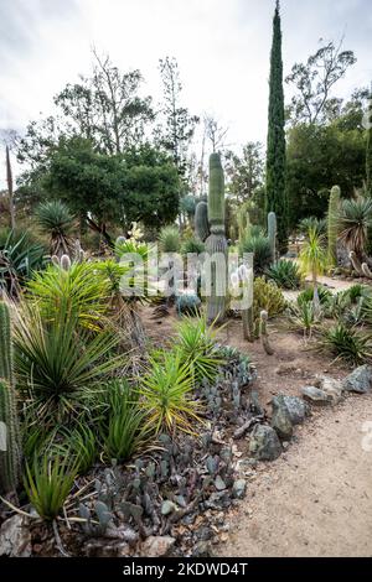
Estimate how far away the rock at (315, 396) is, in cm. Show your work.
Opposite edges: (301, 389), (330, 403)
Physical span ≈ 31.4 cm
Span in pixels = sqrt((330 - 301)^2 + (403 - 389)^2) = 32 px
Focal length ≈ 310 px
Depth = focal length * physical span / span in pixels = 310 * 31.4 / 32 = 304.2 cm
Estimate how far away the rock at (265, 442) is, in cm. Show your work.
Opposite edges: (263, 424), (263, 461)
Physical span ≈ 28.7 cm
Span in pixels = 461 - 424 = 37 px
Depth = focal length * physical span / span in pixels = 310 * 28.7 / 37 = 240.5 cm
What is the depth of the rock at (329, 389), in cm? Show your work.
Opposite edges: (317, 376), (339, 401)
Physical span ≈ 34.1 cm
Span in pixels = sqrt((339 - 317)^2 + (401 - 376)^2) = 33 px
Depth = focal length * physical span / span in pixels = 310 * 34.1 / 33 = 320.3 cm
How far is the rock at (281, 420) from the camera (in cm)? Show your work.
Opposite edges: (273, 396), (287, 439)
Physical span ≈ 37.5 cm
Span in pixels = sqrt((287 - 273)^2 + (439 - 396)^2) = 45 px
Depth = focal length * physical span / span in pixels = 310 * 37.5 / 45 = 258.3 cm
